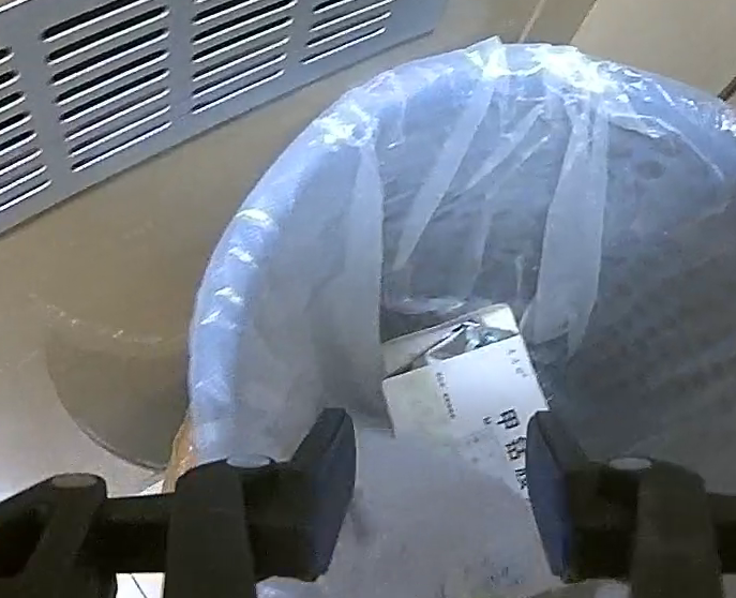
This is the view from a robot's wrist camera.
> Point column 615, row 475 is how far from the camera? Roughly is fine. Write numbers in words.
ten centimetres
> Okay, how far behind point column 305, row 18 does the small white carton seen at column 466, row 380 sit? Roughly is fine. Write numbers in words.
nineteen centimetres
> Distance from camera to the blue bin seen at column 680, row 305 minus distance to the slotted metal vent seen at column 123, row 70: what is it? Roughly is fine. Write numbers in words.
sixteen centimetres
> Which of point column 531, row 14 and point column 359, row 36 is the camera farther from?
point column 531, row 14
> Of point column 42, row 319 and point column 467, row 234, which one is farther from the camera?
point column 467, row 234
> How long would a straight line from the slotted metal vent seen at column 123, row 70 to the small white carton seen at column 466, row 380 be? Roughly is fine. Write numbers in words.
twenty-six centimetres
